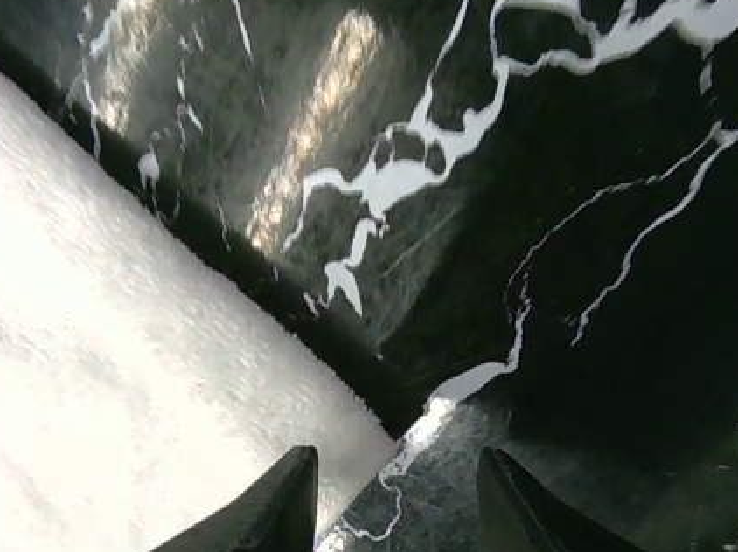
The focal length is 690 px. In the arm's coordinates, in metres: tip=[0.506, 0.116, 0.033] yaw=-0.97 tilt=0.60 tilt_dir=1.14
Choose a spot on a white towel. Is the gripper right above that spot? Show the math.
White towel: at (60, 390)
Where the gripper would land: (424, 423)
Error right in the image ≈ -0.107 m
Error up in the image ≈ -0.002 m
Image right, in the arm's axes = (cos(yaw), sin(yaw)) = (cos(-0.97), sin(-0.97)) = (0.565, -0.825)
Image up, in the arm's axes = (-sin(yaw), cos(yaw)) = (0.825, 0.565)
Move = error right * image right + error up * image up = -0.107 * (0.565, -0.825) + (-0.002) * (0.825, 0.565) = (-0.062, 0.087) m
Target = tip + move = (0.506, 0.116) + (-0.062, 0.087) = (0.444, 0.203) m
Distance to move = sqrt((-0.062)^2 + 0.087^2) = 0.107 m
Lined up (within 0.02 m)? 0.107 >= 0.02, so no
